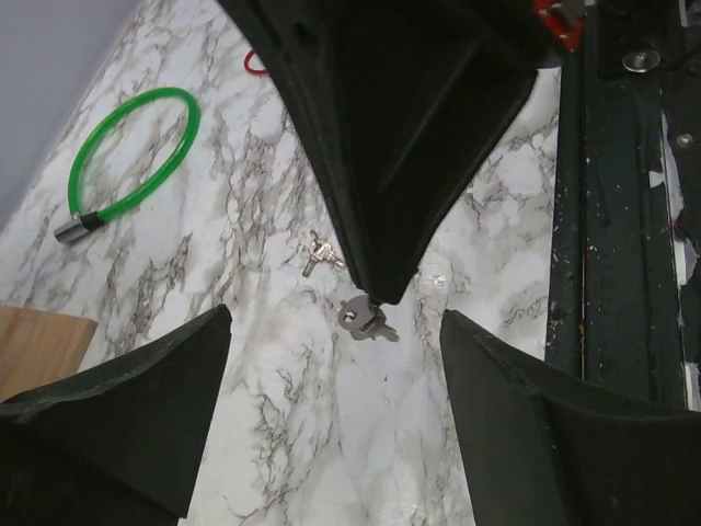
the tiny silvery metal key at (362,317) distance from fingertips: 1.2 cm
